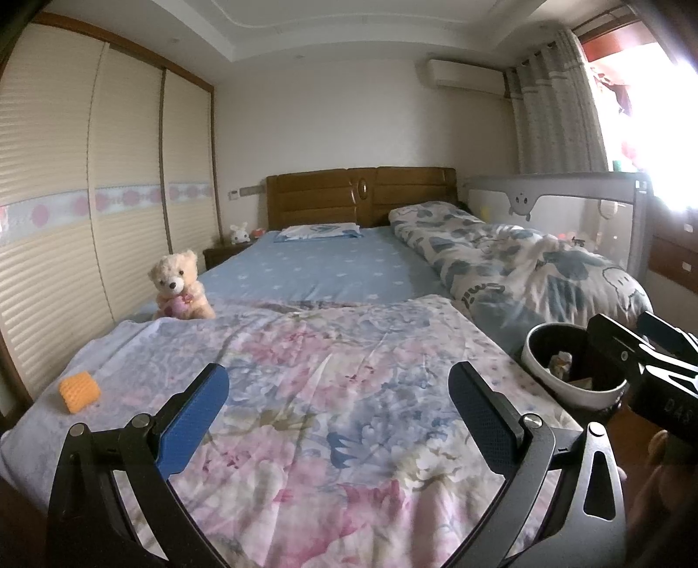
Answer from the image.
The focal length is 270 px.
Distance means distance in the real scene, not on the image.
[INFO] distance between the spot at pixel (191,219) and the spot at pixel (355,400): 2337 mm
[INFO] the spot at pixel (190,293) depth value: 613 mm
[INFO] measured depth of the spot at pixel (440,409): 267 mm
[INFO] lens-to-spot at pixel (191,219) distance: 2099 mm
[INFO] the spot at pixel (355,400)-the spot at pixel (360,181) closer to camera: The spot at pixel (355,400)
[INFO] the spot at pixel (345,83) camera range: 2039 mm
